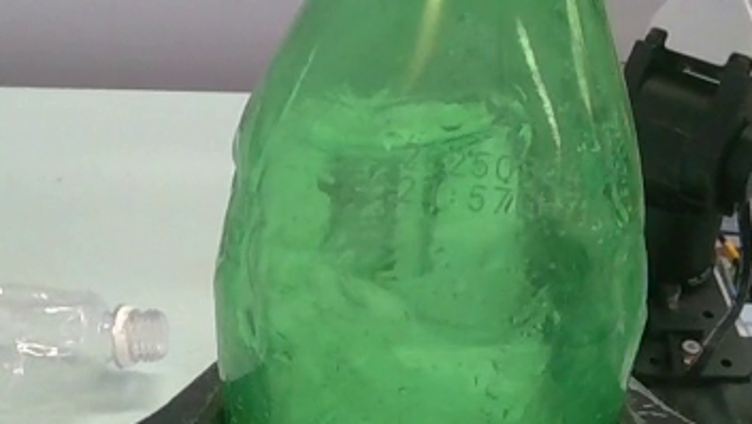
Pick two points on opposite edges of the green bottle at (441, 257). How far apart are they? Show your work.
Real size ≈ 5.4 cm
Edges: (220, 256), (644, 259)
Size in pixels = sqrt((644 - 220)^2 + (259 - 256)^2) = 424 px
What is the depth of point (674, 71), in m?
0.43
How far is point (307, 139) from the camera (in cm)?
9.1
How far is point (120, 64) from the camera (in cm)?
77.3
